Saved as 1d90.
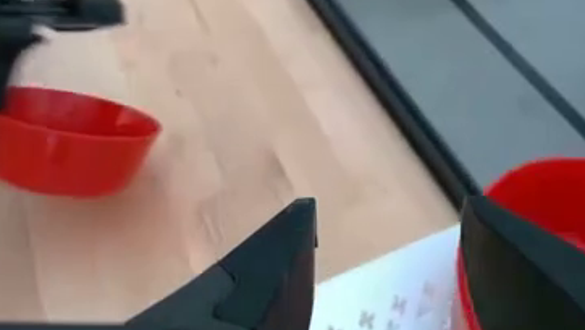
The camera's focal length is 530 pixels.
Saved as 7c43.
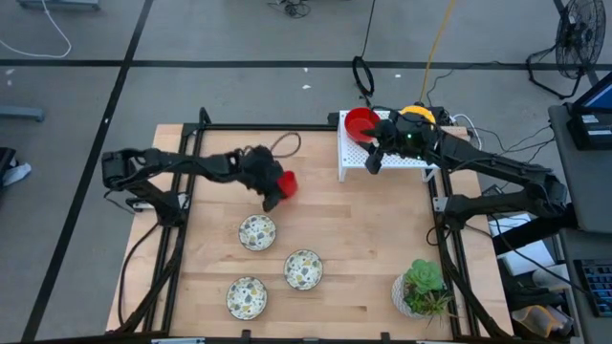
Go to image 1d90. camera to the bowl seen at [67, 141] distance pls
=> about 31.7cm
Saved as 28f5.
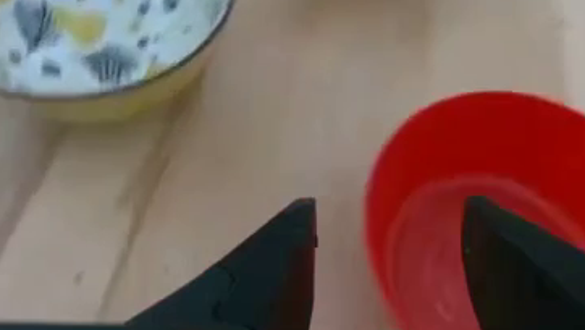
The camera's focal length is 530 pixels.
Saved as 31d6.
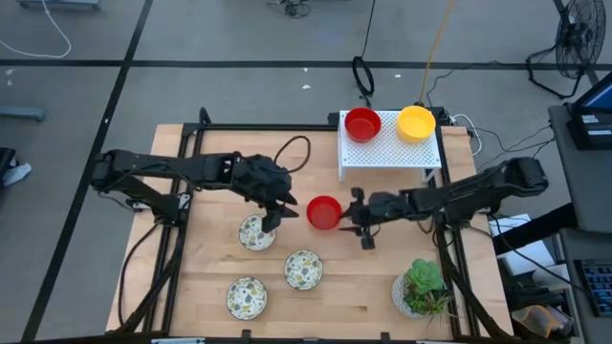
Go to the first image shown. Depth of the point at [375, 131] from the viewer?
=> about 45.8cm
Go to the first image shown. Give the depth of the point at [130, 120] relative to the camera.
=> about 39.4cm
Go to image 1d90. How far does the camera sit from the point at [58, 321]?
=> about 34.7cm
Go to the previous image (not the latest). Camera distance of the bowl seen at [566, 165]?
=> about 20.9cm
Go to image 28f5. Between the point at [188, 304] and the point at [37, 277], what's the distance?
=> about 16.9cm
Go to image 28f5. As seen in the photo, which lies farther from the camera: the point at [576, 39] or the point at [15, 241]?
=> the point at [576, 39]
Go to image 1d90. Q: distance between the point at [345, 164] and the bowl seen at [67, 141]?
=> about 21.2cm
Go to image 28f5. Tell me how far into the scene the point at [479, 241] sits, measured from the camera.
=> about 9.2cm
